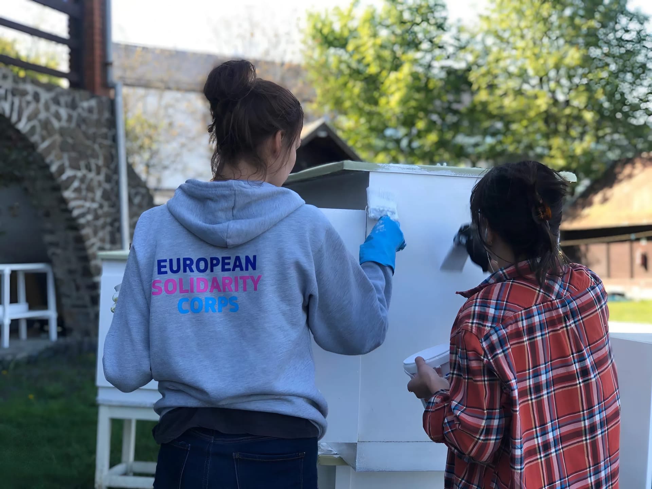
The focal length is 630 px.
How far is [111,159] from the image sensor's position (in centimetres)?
763

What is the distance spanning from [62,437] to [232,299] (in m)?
3.47

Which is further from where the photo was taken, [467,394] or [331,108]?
[331,108]

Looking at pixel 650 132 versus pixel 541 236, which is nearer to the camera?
pixel 541 236

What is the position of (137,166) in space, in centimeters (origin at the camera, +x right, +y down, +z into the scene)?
(-441, -183, 1477)

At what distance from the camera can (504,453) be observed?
128cm

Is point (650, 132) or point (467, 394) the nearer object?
point (467, 394)

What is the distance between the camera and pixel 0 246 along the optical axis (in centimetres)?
783

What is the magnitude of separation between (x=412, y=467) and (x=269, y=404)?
0.78 meters

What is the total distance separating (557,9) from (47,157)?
474 inches

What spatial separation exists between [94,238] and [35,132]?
1.37 metres

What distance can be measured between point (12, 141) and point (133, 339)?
621cm

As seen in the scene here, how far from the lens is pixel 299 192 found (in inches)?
105

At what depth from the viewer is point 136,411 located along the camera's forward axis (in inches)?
113

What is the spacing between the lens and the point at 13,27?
6.39m

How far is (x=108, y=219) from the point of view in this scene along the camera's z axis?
7.56m

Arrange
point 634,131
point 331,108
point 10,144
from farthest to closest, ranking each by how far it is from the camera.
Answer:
point 331,108 → point 634,131 → point 10,144

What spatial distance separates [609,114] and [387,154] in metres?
5.19

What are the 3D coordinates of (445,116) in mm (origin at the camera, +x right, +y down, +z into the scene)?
(2949, -3158, 15578)

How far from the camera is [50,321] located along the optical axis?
7355 millimetres

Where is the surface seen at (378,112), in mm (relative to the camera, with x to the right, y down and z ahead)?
(1343, -3386, 16188)

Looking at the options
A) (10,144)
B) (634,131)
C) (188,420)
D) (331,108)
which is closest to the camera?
(188,420)

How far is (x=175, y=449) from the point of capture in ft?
4.13
